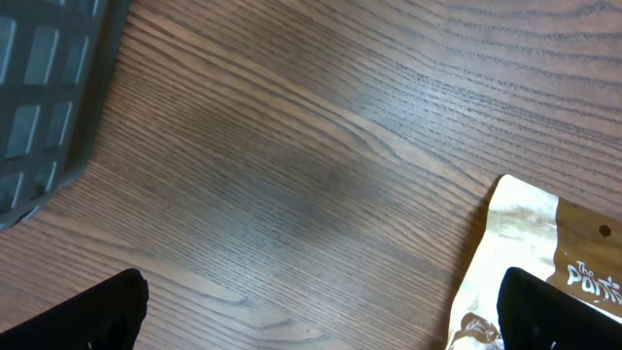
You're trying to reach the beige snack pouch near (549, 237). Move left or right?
right
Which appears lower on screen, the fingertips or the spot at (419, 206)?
the fingertips
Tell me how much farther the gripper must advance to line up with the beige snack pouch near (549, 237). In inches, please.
4.3 in
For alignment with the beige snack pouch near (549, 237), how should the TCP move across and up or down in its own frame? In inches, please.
right 6.6 in and down 2.6 in
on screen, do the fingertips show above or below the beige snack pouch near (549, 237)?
below
